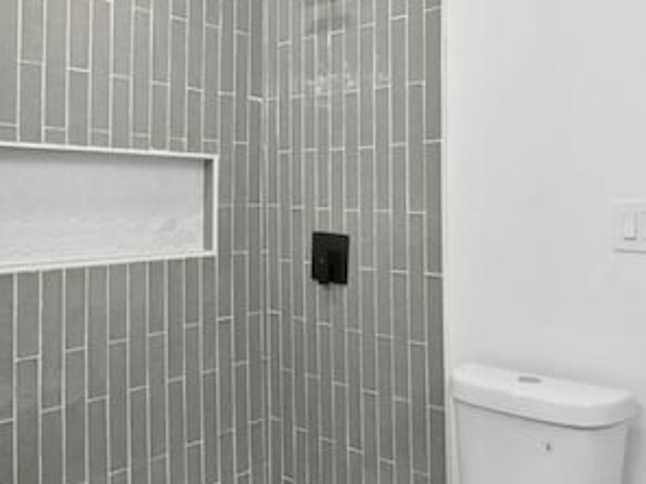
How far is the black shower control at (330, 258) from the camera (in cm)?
209.4
